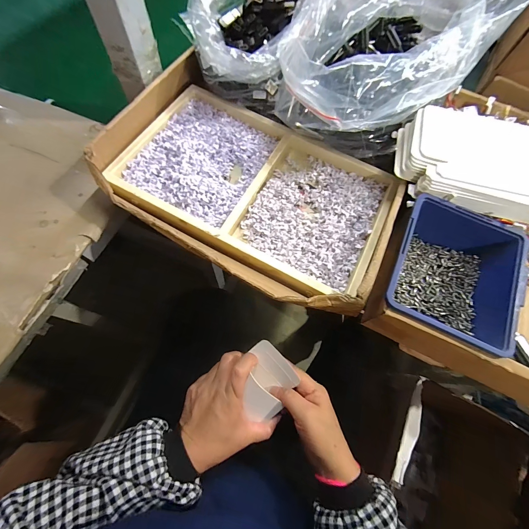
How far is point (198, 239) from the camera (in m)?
0.294
